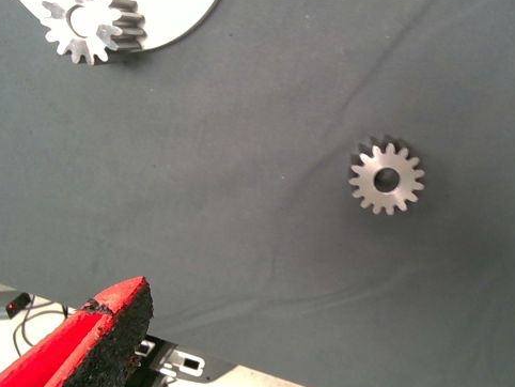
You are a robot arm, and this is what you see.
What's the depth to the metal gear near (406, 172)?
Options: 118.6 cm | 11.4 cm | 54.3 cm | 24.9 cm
24.9 cm

